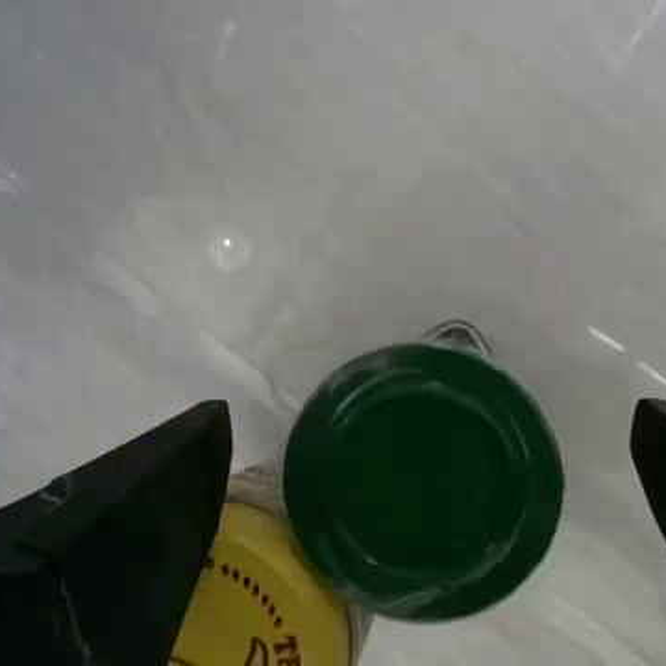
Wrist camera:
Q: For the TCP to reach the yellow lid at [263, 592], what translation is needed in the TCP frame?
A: 31 mm left; 20 mm down; 17 mm back.
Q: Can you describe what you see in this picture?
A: Two containers seen from above, one with a round green lid and one with a yellow lid, stand close together on a shiny pale surface, with black gripper fingers at the left and right edges.
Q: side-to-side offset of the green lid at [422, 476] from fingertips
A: 5 mm left.
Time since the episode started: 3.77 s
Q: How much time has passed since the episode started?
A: 3.77 s
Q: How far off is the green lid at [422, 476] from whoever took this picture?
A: 96 mm.
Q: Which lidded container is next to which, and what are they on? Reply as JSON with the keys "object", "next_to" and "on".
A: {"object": "green-lidded container", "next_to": "yellow-lidded container", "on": "pale glossy surface"}
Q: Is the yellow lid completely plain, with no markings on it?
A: No, the yellow lid has dark printed markings on it.
